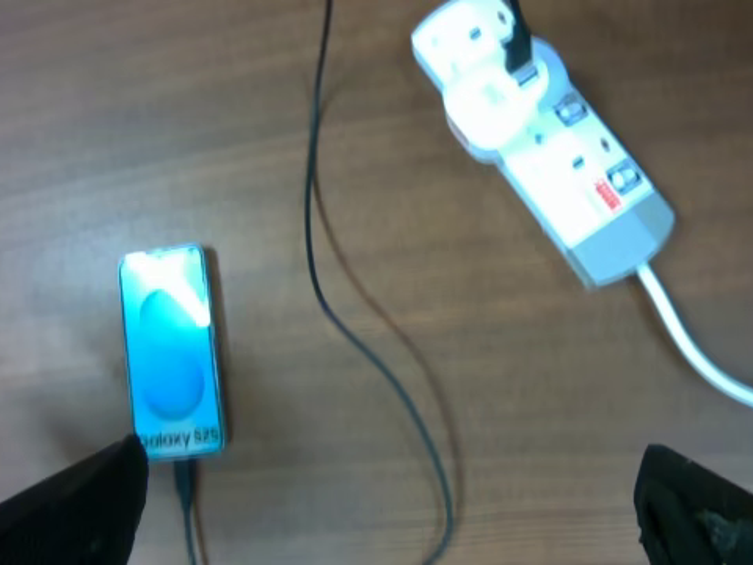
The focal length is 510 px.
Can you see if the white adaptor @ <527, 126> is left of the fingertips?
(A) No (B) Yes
A

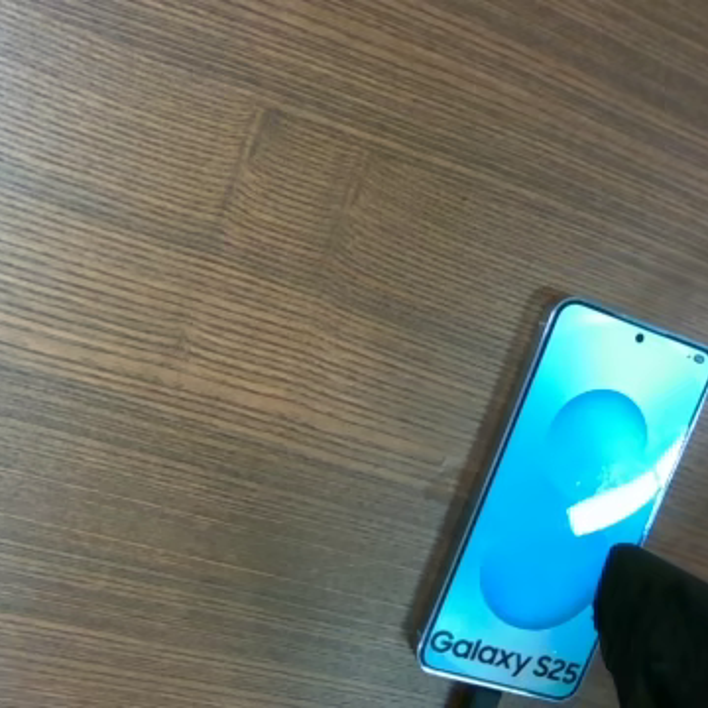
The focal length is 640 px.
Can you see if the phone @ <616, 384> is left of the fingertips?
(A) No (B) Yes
A

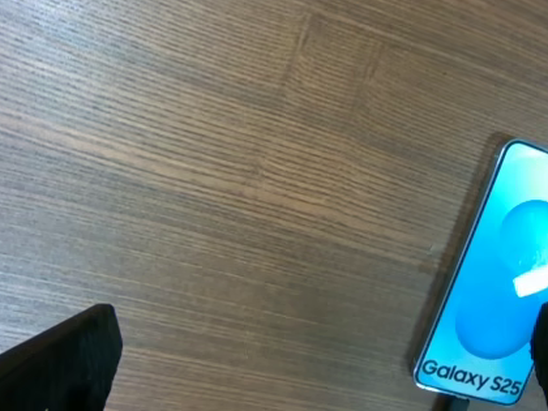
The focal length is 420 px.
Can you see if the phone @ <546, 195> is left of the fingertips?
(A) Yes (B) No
B

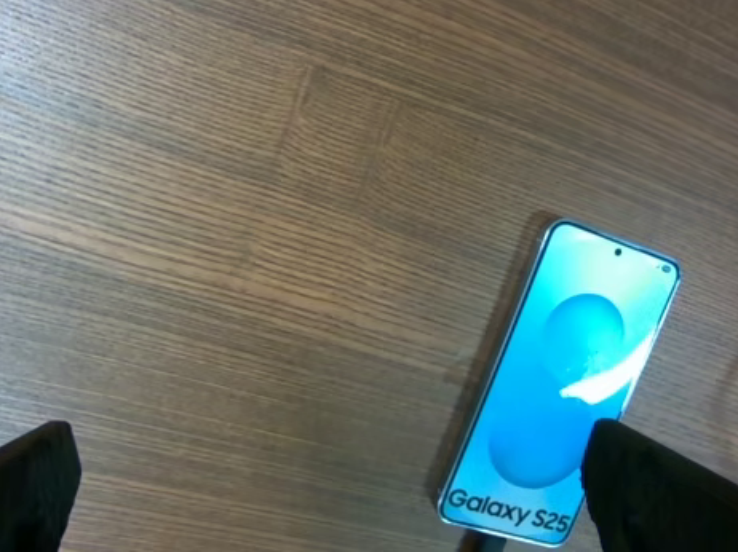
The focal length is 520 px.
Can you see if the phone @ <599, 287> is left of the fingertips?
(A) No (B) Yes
A

